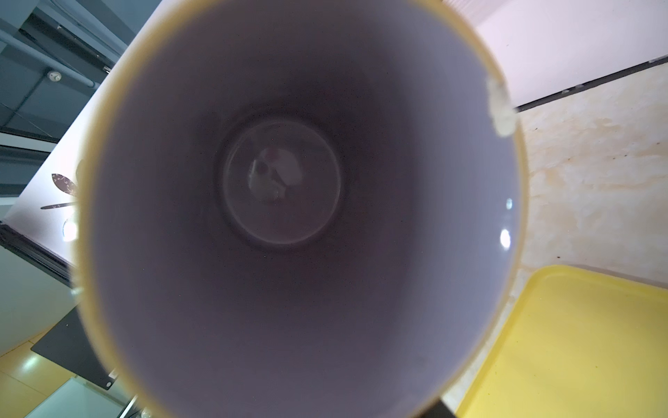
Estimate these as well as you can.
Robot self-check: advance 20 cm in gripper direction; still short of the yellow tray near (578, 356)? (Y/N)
N
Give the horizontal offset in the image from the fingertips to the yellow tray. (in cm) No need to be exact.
The lateral move that lines the hand up with the yellow tray is 28 cm to the right.
